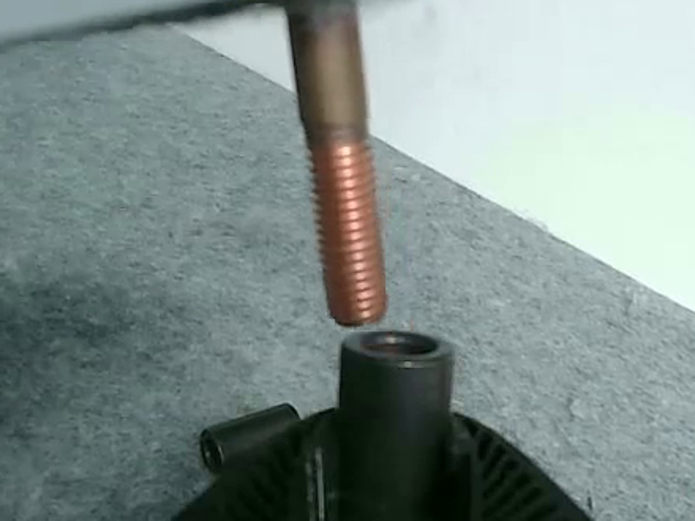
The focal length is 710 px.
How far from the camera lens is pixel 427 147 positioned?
529 millimetres

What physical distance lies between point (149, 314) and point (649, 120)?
30.8 cm

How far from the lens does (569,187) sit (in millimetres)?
469

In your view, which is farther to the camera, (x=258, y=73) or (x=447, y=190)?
(x=258, y=73)

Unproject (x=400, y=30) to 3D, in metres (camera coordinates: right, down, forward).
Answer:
(0.038, -0.163, 0.514)

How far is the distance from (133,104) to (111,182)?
0.108m

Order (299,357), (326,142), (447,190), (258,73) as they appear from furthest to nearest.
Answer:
(258,73), (447,190), (299,357), (326,142)

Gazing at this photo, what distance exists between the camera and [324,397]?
0.303m

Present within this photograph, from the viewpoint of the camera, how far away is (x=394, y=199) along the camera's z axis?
47.5cm

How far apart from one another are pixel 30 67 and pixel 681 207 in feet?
1.431

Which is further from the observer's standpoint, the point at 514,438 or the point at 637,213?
the point at 637,213

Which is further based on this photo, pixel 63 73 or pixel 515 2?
pixel 63 73

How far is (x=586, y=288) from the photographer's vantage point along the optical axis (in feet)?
1.421

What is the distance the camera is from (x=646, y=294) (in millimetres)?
444

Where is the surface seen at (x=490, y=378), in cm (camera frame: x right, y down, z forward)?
(6.9, 5.7, 33.9)

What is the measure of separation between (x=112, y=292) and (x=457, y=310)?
0.171 m

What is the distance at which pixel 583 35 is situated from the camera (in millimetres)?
434

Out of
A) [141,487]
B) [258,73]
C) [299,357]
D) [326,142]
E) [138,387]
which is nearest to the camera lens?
[326,142]

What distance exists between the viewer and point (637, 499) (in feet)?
0.952

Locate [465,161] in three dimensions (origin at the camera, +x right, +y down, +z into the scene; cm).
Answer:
(8.5, -7.2, 51.3)

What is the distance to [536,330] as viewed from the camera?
0.382 metres

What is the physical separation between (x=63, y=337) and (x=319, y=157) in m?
0.238

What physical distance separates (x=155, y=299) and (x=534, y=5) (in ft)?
0.964
